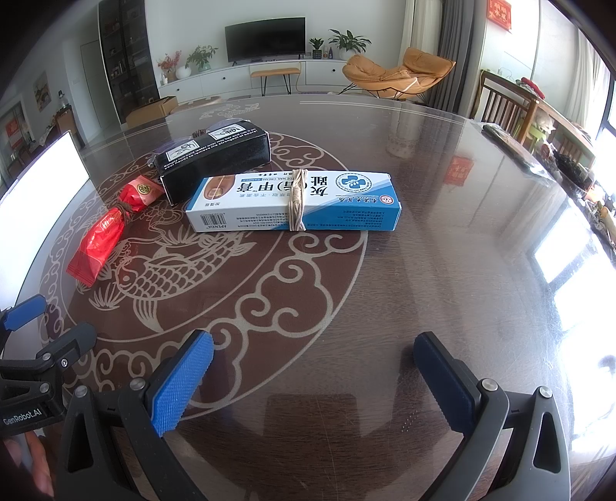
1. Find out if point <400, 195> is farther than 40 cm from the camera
no
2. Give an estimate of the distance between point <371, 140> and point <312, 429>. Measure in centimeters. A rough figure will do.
approximately 28 cm
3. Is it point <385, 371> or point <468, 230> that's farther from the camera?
point <468, 230>
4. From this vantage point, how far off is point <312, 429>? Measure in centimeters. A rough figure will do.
approximately 9 cm
